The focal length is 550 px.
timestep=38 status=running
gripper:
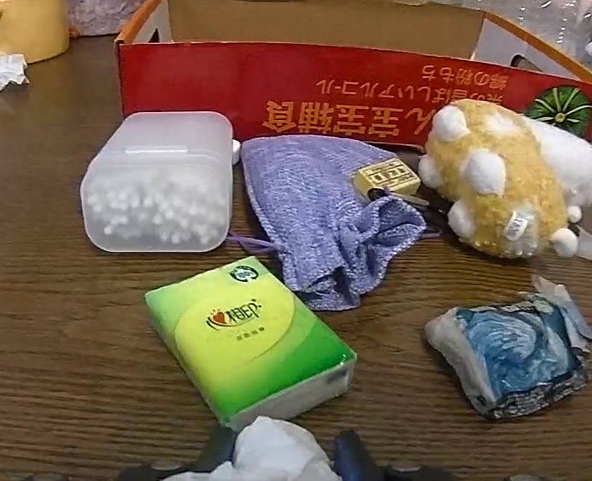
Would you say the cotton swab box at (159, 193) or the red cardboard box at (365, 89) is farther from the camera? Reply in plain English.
Looks like the red cardboard box.
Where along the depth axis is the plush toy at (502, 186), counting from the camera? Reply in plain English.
Approximately 0.235 m.
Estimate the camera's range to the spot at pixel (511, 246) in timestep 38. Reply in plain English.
Depth: 0.245 m.
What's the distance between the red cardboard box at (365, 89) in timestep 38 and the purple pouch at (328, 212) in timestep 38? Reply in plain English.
My estimate is 0.119 m.
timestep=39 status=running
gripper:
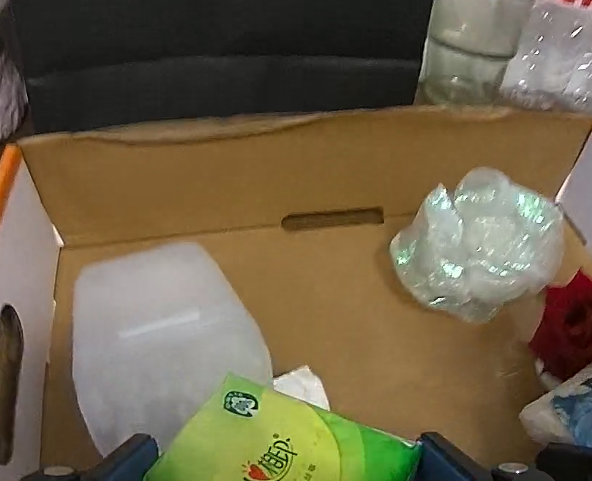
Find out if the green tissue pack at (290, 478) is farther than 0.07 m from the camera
Yep.
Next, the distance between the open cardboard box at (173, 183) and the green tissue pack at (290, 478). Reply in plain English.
Around 0.173 m.
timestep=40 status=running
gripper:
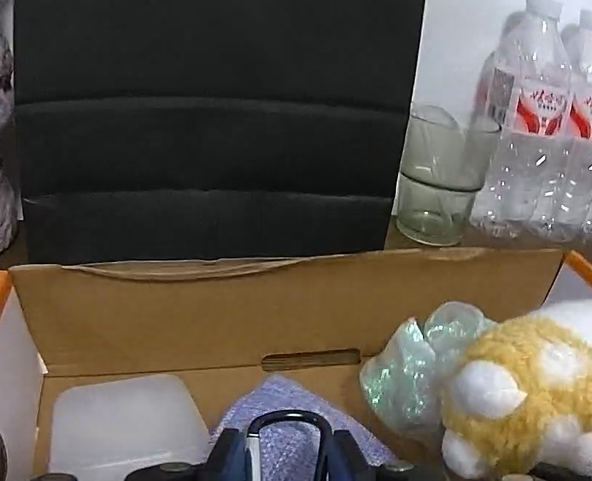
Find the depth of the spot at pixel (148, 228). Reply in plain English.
0.359 m.
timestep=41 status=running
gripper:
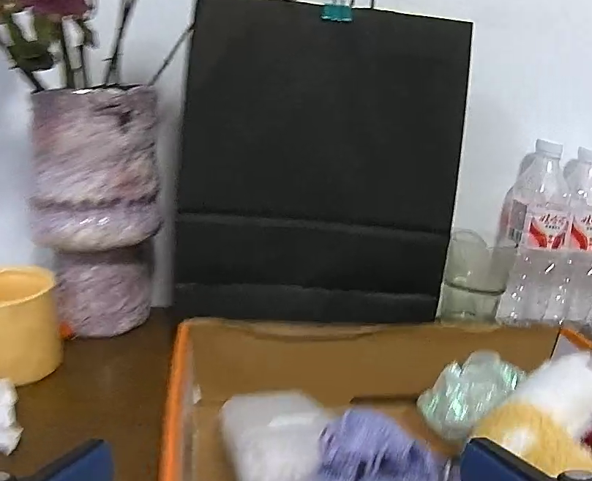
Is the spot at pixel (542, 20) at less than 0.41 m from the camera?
Nope.
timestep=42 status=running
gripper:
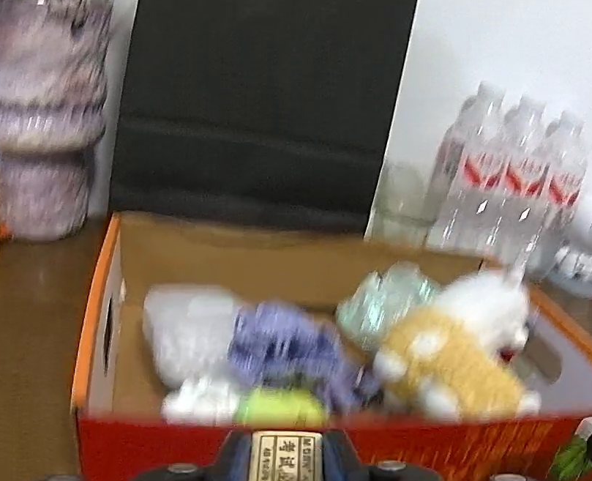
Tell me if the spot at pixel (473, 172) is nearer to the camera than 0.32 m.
Nope.
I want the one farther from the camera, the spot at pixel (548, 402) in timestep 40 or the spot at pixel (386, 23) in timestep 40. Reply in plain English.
the spot at pixel (386, 23) in timestep 40
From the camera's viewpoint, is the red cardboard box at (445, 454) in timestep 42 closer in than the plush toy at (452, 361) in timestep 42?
Yep.
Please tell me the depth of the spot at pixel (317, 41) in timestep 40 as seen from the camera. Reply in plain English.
The camera is 0.322 m from the spot at pixel (317, 41) in timestep 40.
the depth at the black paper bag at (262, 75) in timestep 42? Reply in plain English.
Close to 0.487 m.
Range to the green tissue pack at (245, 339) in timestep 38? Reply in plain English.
Somewhere near 0.179 m.
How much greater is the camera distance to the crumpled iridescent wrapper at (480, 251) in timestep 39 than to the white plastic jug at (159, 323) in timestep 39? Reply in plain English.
Approximately 0.058 m.
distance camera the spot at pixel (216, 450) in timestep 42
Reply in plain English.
Around 0.215 m.
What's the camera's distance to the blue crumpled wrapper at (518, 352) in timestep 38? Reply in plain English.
Roughly 0.186 m.
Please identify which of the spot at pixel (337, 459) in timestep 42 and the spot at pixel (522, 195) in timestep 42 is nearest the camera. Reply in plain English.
The spot at pixel (337, 459) in timestep 42 is closer.
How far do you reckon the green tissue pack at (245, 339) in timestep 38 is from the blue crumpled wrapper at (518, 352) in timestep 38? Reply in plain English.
Roughly 0.099 m.
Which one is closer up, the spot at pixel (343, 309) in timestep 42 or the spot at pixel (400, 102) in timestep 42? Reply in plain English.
Should be the spot at pixel (343, 309) in timestep 42.
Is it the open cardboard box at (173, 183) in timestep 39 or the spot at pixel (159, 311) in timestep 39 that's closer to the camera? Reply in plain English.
Going with the spot at pixel (159, 311) in timestep 39.
